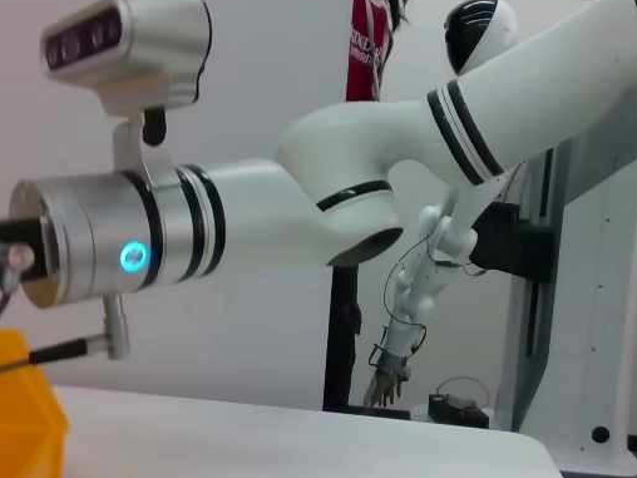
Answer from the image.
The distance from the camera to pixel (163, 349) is 78 cm.
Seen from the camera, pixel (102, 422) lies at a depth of 66 cm.
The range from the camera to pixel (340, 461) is 62 cm.
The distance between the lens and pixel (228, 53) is 74 cm.
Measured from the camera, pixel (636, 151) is 184 cm away.
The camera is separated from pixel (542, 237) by 187 cm.
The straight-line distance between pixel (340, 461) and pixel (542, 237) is 137 cm.
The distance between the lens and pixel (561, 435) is 193 cm.
